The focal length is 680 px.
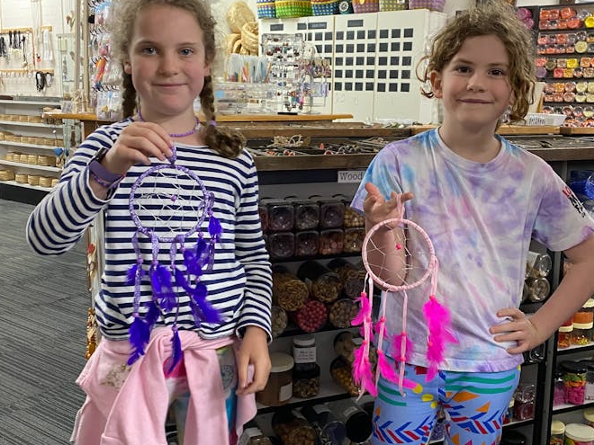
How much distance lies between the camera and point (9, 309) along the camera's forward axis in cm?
499

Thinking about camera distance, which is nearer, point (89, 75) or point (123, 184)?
point (123, 184)

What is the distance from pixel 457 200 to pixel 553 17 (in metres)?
5.91

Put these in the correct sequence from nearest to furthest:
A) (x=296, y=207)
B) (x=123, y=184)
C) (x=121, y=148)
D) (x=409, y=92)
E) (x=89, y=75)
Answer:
(x=121, y=148) < (x=123, y=184) < (x=296, y=207) < (x=89, y=75) < (x=409, y=92)

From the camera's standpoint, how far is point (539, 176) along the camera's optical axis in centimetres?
163

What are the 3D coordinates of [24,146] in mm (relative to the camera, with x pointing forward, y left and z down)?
(9781, 3857, -1071)

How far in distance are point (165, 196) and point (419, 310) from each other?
2.08ft

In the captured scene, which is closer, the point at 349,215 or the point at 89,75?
the point at 349,215

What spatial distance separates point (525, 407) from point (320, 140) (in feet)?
4.58

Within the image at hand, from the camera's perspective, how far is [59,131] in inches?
350

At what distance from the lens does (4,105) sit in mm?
9989

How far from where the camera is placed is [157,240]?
1.39 metres

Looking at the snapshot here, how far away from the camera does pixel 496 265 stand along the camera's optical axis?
1588 mm

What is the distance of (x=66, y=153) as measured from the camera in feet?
16.6

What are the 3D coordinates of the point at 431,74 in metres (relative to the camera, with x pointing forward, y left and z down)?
(1.66, -0.33, -0.36)

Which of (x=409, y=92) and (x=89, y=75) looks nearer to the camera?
(x=89, y=75)

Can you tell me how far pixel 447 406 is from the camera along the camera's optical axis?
161 centimetres

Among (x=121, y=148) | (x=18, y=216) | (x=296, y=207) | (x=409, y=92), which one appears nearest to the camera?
(x=121, y=148)

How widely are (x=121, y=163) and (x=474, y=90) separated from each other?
78 cm

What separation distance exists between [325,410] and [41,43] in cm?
883

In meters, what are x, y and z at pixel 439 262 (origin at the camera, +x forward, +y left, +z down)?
(1.58, -0.33, 0.09)

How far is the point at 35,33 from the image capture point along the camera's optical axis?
9844 millimetres

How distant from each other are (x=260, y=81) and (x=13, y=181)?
22.5ft
